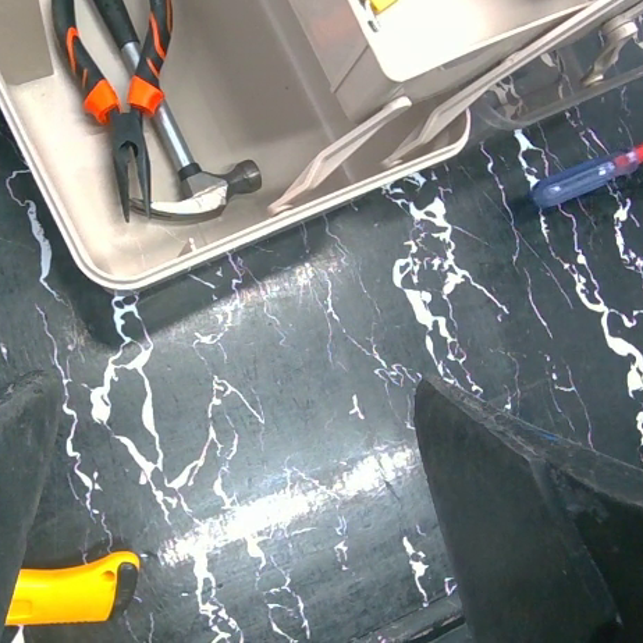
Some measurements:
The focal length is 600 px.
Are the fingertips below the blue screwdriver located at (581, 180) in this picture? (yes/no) Yes.
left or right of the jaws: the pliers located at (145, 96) left
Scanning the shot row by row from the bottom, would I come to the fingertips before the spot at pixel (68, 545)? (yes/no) No.
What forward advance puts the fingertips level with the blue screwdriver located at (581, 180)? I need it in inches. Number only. 10.4
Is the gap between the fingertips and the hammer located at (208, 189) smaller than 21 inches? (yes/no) Yes.
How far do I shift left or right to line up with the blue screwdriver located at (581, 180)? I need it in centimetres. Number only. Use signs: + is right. +24.3
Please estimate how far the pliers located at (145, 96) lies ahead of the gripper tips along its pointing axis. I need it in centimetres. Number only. 24.1
